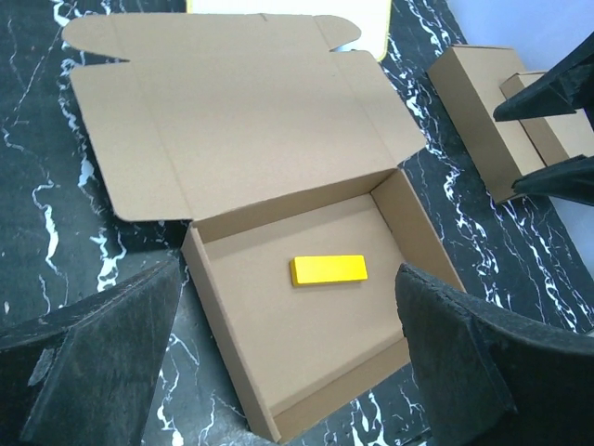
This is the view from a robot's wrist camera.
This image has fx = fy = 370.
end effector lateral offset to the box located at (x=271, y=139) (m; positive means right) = -0.02
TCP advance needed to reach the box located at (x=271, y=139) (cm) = 23
